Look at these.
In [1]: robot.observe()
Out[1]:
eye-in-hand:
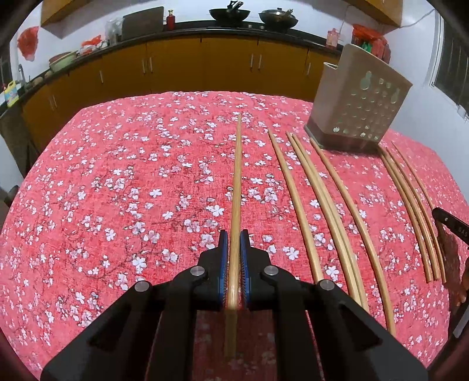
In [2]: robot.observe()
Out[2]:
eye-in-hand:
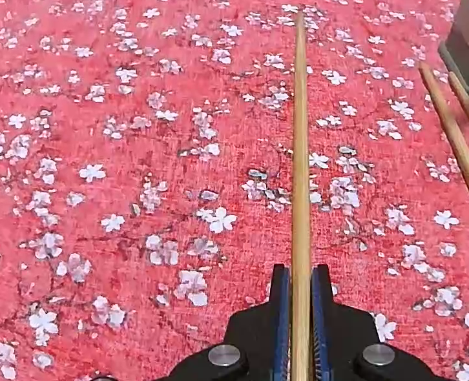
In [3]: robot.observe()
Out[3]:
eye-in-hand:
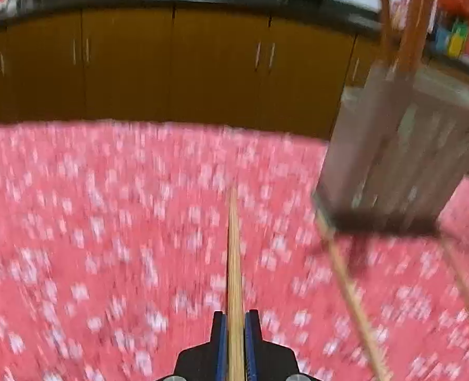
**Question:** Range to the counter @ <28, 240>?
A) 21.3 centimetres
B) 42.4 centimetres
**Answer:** A

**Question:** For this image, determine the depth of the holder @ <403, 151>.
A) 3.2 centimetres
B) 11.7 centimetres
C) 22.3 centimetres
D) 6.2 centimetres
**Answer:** C

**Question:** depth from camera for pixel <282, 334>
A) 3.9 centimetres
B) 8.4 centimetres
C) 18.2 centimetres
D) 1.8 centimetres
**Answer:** C

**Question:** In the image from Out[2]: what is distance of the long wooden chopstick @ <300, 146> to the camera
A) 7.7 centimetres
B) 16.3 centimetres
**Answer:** B

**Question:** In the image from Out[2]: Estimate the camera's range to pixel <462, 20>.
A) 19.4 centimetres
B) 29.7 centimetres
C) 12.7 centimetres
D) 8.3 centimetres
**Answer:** A

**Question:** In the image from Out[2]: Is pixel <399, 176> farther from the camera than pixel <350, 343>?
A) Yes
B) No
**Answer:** A

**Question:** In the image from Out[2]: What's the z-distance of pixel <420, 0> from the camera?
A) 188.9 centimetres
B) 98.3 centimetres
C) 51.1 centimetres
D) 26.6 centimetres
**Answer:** D

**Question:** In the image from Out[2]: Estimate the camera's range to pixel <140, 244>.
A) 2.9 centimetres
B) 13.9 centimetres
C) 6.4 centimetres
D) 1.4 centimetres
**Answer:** B

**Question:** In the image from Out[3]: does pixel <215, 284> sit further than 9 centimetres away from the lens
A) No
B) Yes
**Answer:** B

